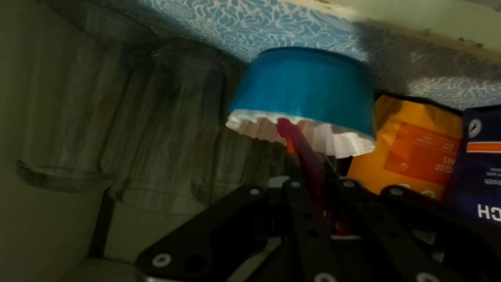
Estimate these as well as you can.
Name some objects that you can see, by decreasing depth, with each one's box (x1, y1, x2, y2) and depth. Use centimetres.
1. clear drinking glass: [110, 39, 228, 215]; 25.2 cm
2. orange snack packet: [348, 96, 462, 200]; 24.7 cm
3. clear drinking glass: [17, 0, 158, 192]; 22.5 cm
4. dark blue packet: [446, 106, 501, 226]; 22.1 cm

